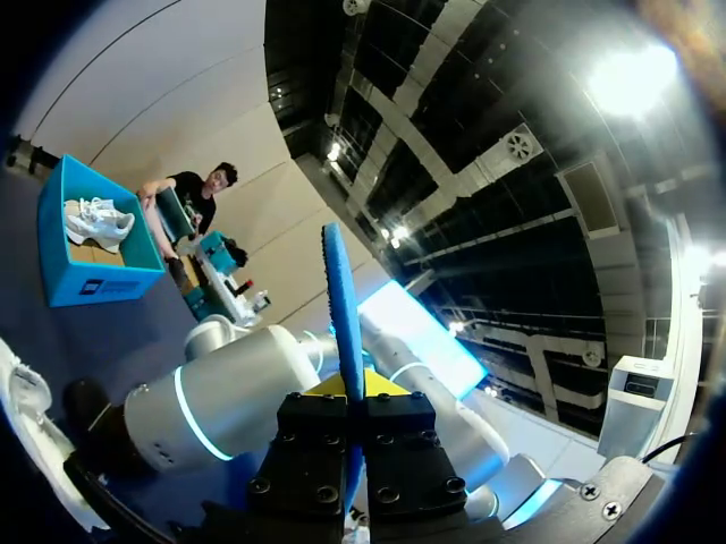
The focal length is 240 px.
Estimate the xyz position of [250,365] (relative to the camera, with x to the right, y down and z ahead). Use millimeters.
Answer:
(-87, 69, 166)

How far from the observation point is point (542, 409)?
190.76 inches

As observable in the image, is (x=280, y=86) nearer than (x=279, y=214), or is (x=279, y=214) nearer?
(x=279, y=214)

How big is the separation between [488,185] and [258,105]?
3.800m

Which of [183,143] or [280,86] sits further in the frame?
[280,86]

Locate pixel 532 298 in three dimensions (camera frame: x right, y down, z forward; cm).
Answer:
(359.0, 43.8, 407.8)

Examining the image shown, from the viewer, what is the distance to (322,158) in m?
6.787

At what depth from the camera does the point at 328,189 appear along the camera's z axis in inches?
267.08

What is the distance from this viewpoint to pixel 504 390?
19.883 ft

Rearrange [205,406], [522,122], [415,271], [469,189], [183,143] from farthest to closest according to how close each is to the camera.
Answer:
[415,271] → [469,189] → [522,122] → [183,143] → [205,406]

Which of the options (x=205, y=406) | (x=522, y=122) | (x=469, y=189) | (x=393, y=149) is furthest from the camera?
(x=393, y=149)

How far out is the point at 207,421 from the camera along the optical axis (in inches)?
5.21

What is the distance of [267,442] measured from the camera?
161mm

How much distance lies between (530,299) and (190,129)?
603.5 centimetres

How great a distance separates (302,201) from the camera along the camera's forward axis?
7.861 ft

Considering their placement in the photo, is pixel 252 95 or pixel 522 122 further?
pixel 522 122

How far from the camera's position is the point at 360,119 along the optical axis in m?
4.895

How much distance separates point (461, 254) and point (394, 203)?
7.008 feet

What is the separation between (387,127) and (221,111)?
3.893 meters

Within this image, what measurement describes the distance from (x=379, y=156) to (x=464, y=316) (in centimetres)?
489.6

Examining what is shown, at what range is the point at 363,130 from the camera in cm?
507.6

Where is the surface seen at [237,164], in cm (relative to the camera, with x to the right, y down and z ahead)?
(-129.6, -118.9, 209.1)

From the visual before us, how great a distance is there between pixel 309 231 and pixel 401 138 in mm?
3519
